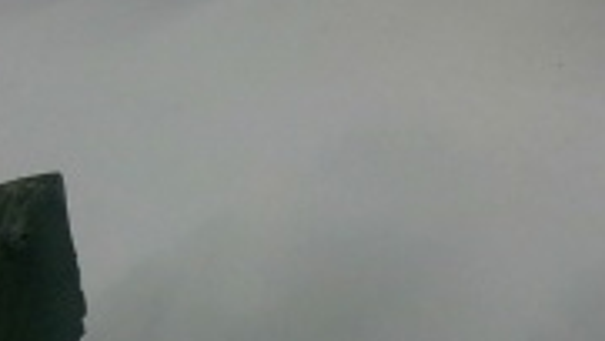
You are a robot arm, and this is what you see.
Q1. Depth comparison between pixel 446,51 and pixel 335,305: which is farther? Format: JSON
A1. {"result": "pixel 446,51"}

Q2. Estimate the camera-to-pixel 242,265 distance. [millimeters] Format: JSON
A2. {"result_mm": 162}

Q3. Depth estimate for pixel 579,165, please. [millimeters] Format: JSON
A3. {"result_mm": 180}

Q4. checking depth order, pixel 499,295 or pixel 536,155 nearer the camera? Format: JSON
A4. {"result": "pixel 499,295"}

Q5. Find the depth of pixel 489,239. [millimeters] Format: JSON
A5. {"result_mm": 166}

